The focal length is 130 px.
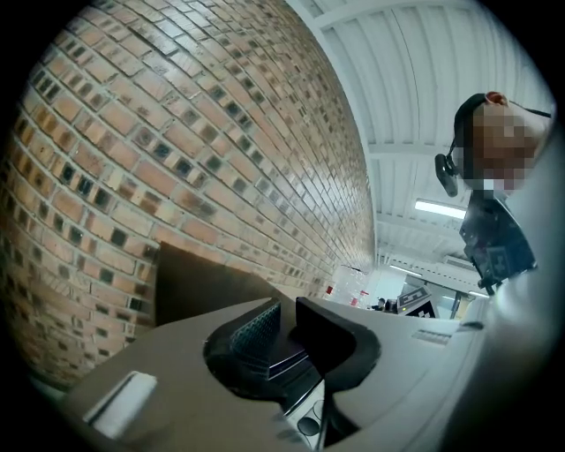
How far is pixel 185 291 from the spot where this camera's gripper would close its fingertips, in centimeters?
18.5

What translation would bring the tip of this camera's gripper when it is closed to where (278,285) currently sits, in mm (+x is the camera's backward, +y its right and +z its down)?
(-562, -51, 260)

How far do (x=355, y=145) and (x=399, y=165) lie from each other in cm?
111.1

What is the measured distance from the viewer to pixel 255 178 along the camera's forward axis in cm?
45.1

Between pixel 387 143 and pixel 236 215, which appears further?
pixel 387 143

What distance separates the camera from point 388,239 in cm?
342.0

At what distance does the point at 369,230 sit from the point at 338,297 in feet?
5.638

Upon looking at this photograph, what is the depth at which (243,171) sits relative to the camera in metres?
0.413

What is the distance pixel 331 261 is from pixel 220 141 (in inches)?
44.50

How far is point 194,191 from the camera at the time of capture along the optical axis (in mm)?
323

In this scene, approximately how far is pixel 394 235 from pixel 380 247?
0.971m

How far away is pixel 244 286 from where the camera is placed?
0.353 m

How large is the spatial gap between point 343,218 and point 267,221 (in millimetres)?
805

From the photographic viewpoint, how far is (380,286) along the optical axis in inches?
161.49

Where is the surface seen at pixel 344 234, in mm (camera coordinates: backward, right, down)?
(-1203, 551, 72)

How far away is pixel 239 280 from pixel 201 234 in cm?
18.2

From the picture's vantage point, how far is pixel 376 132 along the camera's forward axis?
1282 millimetres

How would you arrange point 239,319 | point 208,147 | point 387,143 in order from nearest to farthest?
point 239,319
point 208,147
point 387,143

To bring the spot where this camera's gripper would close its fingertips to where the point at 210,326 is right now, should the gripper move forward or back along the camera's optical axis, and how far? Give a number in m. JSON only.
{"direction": "back", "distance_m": 0.051}

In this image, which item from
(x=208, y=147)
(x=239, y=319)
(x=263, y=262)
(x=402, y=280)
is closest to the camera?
(x=239, y=319)

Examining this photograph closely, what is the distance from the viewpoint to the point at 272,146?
0.465 metres

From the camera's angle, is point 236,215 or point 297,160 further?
point 297,160

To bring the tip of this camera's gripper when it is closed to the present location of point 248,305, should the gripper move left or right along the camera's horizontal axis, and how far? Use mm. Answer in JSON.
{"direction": "left", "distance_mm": 37}

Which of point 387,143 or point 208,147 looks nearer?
point 208,147

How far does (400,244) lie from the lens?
3257mm

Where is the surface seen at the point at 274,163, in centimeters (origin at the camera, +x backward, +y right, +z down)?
(-49.0, -4.9, -24.8)

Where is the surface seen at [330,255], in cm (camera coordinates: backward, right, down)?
(-106.7, 36.7, 24.1)
